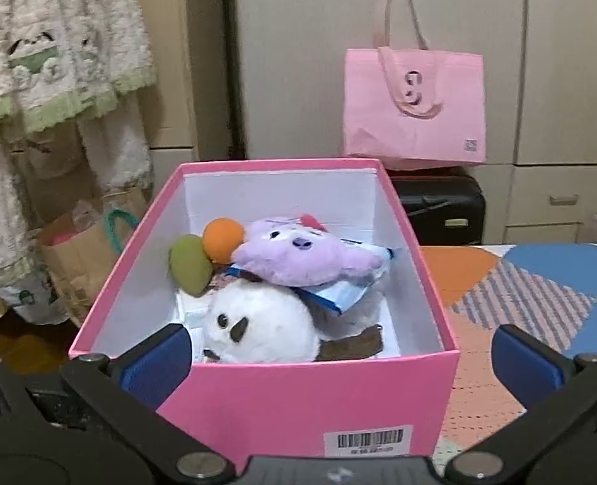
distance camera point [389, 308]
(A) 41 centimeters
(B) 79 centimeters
(A) 41 centimeters
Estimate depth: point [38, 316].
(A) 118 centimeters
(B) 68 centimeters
(A) 118 centimeters
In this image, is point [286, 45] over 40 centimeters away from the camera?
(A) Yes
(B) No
(A) Yes
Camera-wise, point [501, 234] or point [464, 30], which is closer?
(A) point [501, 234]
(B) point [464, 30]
(B) point [464, 30]
